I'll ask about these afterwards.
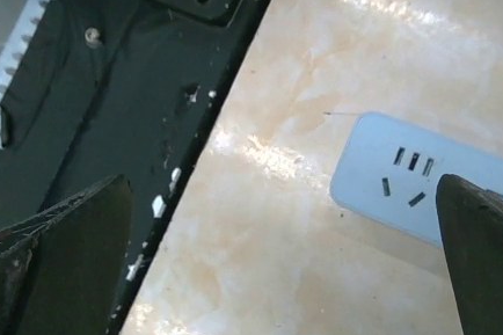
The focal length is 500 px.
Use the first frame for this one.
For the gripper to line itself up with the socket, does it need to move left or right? right
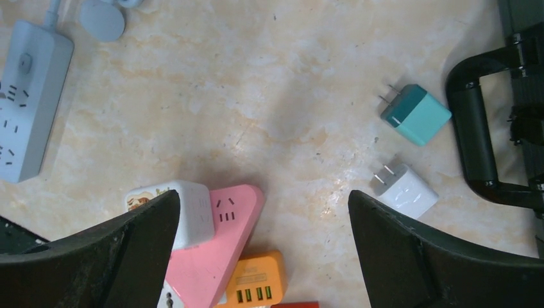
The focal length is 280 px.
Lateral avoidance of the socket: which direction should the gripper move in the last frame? right
